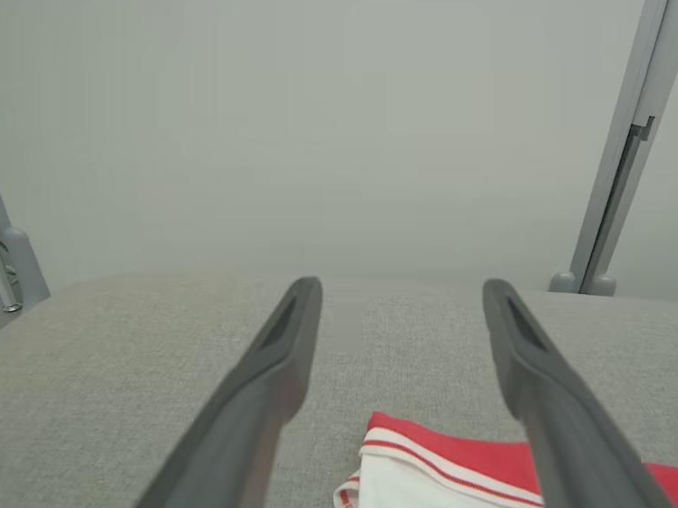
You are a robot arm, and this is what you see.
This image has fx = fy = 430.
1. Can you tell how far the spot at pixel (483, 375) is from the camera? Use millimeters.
295 millimeters.
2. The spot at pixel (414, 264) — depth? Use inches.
28.9 inches.
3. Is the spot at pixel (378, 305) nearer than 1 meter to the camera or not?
Yes.
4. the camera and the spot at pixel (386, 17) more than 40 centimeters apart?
Yes.
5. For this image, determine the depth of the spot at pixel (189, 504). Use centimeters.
6.0 centimeters.
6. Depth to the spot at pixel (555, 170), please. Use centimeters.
60.8 centimeters.
